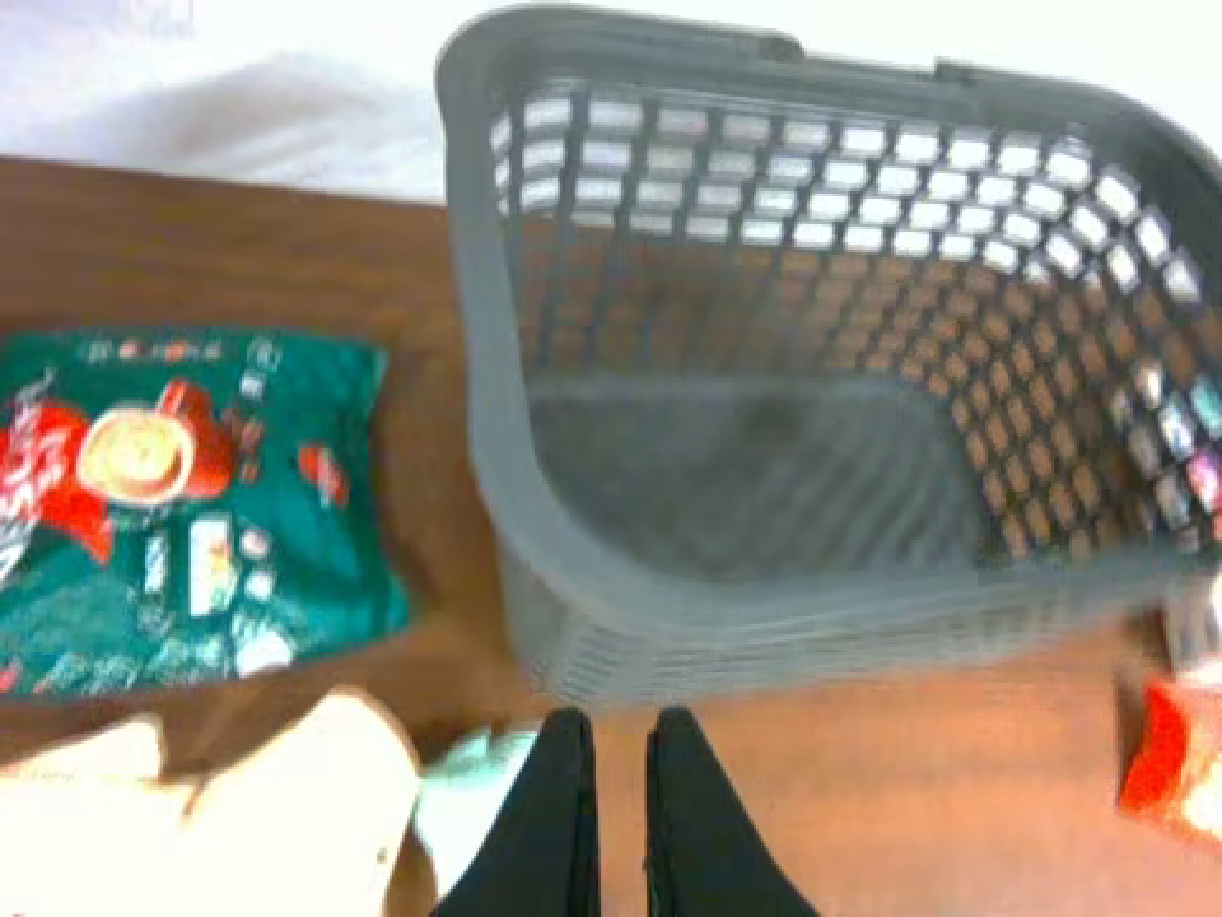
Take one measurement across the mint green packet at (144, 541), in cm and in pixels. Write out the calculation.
Actual size ≈ 19.8 cm
Edge pixels: (142, 329), (146, 685)
Size in pixels = √((146 - 142)² + (685 - 329)²) = 356 px
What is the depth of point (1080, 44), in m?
0.618
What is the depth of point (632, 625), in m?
0.221
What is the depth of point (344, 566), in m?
0.462
